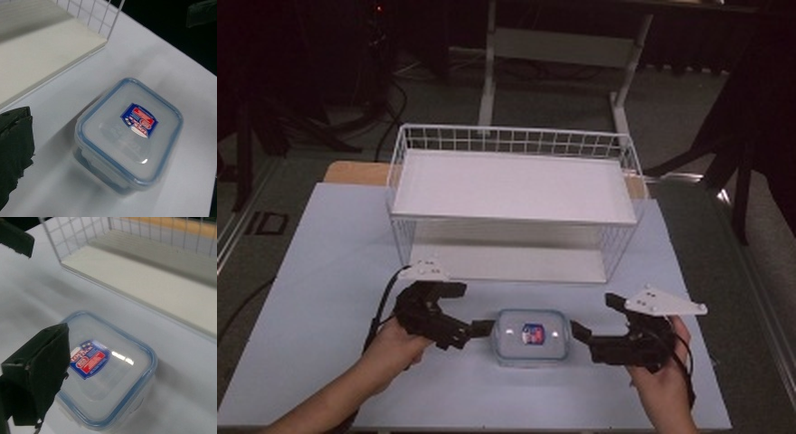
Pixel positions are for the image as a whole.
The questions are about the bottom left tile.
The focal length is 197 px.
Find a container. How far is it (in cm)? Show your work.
Pixel: (106, 368)
Endpoints: (73, 420), (119, 329)
Apparent span = √((119 - 73)² + (420 - 329)²) = 102 px
Actual span ≈ 9.8 cm
Depth = focal length · actual span / apparent span = 197 · 9.8 / 102 = 18.9 cm
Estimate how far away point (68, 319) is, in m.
0.233
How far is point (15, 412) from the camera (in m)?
0.066
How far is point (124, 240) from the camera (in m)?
0.412
